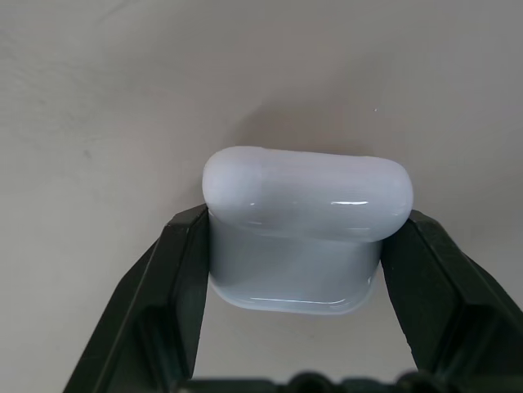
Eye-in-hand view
Question: depth from camera for the white case
Reply in plain English.
Answer: I'd estimate 8.0 cm.

Question: Does the white case surpass 2.1 cm in width?
Answer: Yes.

